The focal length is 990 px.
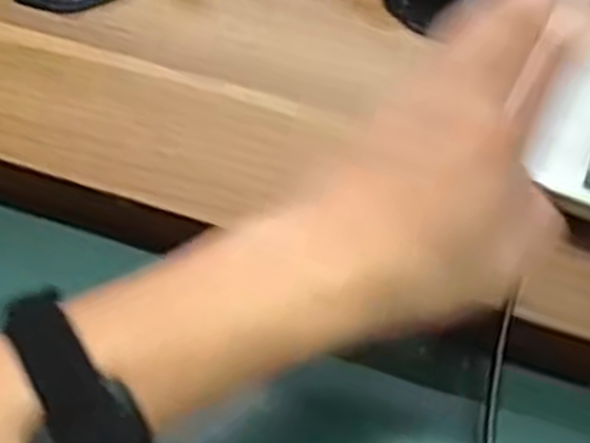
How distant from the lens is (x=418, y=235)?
365 mm

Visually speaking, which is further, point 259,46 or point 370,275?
point 259,46

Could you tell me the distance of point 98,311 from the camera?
32.6 centimetres

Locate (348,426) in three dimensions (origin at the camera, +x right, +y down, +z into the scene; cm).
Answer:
(2.5, 9.5, 46.3)

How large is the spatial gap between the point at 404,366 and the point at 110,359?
17.8 cm

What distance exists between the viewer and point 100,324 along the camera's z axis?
0.32 m

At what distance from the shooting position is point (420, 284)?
1.200 ft

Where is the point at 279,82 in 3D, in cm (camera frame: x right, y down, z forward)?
(-0.8, -7.6, 53.9)

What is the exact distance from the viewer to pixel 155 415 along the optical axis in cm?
31.5

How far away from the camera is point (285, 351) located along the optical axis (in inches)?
13.27

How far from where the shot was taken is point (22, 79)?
0.52 m

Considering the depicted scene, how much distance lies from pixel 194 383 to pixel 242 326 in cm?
2.7

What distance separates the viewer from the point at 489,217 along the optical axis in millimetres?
380

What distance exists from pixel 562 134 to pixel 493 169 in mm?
96

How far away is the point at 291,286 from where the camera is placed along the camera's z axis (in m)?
0.35

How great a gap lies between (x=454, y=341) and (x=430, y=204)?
0.11m

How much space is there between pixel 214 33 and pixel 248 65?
1.15 inches

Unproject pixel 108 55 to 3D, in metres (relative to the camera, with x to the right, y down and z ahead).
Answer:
(-0.103, -0.092, 0.537)

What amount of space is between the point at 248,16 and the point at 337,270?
0.831ft
